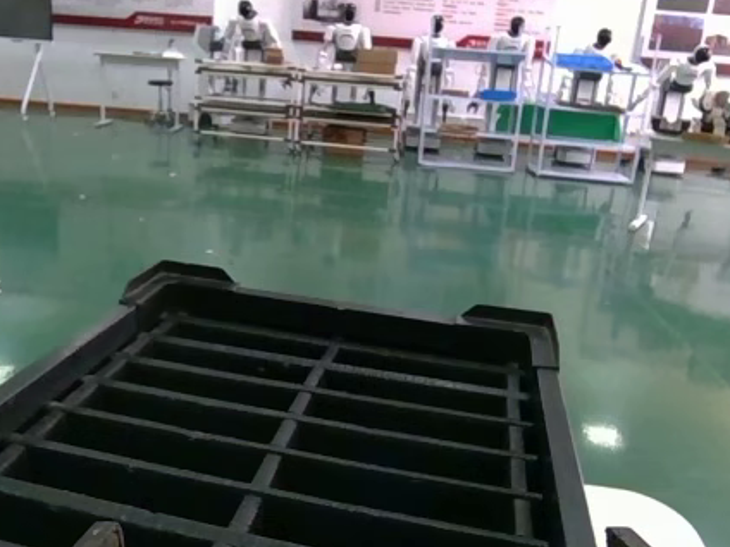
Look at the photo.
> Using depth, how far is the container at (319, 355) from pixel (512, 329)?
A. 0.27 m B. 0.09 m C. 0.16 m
C
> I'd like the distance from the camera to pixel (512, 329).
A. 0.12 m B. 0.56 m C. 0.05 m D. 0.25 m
B
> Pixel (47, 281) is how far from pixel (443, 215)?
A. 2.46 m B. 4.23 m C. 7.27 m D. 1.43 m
A
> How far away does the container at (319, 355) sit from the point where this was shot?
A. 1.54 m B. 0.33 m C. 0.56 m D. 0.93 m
C
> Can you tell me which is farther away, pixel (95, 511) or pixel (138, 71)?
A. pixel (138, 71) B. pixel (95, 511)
A
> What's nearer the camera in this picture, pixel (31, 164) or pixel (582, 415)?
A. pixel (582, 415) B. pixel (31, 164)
A
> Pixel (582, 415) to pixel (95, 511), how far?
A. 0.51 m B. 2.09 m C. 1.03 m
B
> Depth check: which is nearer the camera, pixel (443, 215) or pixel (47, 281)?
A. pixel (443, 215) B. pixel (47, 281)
B
